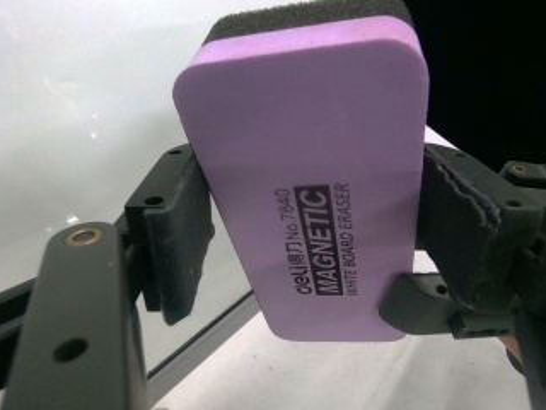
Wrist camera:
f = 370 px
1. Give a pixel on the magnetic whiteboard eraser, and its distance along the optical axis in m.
(304, 171), 0.091 metres
